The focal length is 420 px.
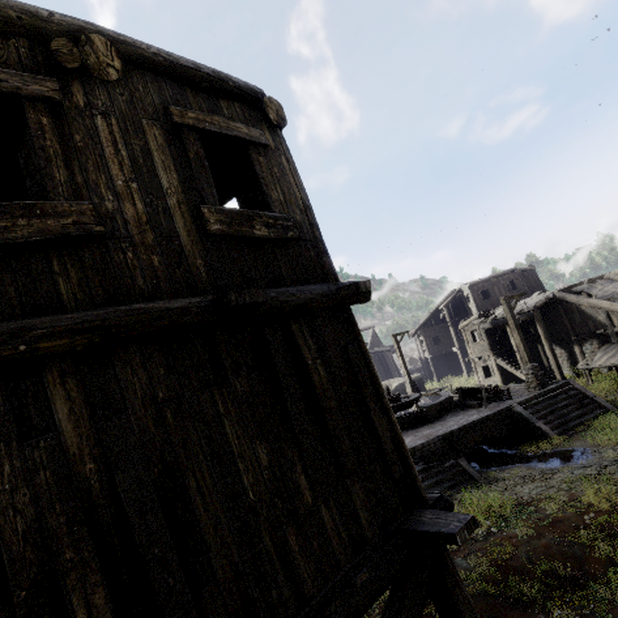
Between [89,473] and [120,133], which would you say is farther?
[120,133]

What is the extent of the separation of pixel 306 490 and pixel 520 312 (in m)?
28.8

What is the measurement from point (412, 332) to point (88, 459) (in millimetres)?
47727

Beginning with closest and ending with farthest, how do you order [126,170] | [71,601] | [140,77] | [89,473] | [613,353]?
[71,601], [89,473], [126,170], [140,77], [613,353]

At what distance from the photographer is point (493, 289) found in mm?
41419

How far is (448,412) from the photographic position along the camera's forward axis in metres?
22.1

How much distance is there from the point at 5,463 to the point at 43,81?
9.77 feet

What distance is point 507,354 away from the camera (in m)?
32.6

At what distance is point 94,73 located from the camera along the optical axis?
3.75m

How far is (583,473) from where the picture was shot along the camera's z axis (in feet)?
46.6

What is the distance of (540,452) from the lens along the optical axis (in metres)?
17.1

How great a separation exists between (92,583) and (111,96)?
3961 millimetres

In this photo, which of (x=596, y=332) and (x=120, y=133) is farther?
(x=596, y=332)

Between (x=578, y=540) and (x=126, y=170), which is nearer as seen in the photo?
(x=126, y=170)

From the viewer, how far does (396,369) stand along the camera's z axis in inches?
1924

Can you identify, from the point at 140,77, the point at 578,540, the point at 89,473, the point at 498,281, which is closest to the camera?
the point at 89,473

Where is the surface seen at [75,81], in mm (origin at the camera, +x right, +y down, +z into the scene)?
(-2082, -2010, 3617)

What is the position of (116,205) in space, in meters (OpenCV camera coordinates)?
(-1.65, -0.88, 3.48)

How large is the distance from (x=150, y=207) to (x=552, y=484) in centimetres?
1534

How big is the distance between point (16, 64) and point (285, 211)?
2.87 metres

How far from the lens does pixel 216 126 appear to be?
4.55 metres

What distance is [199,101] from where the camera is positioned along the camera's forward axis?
4.71 metres

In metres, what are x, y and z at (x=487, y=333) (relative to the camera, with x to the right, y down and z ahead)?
(13.07, 1.91, 32.25)
